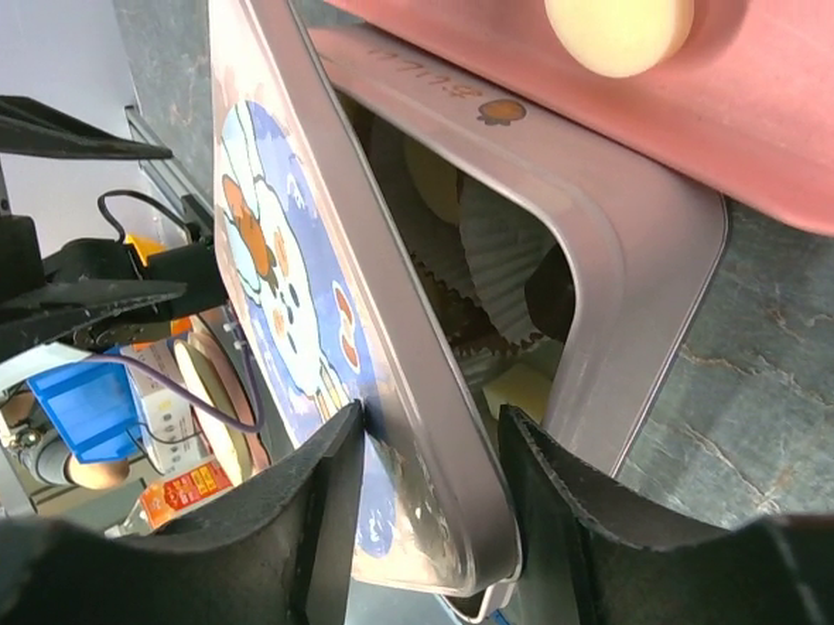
Question: Suppose the tray at (771, 109) moved straight down the image without any sideways drift. Would it end up in the left half of the frame?
Answer: no

Question: To fix the centring error on the tray at (771, 109), should the camera be rotated left or right?
Answer: right

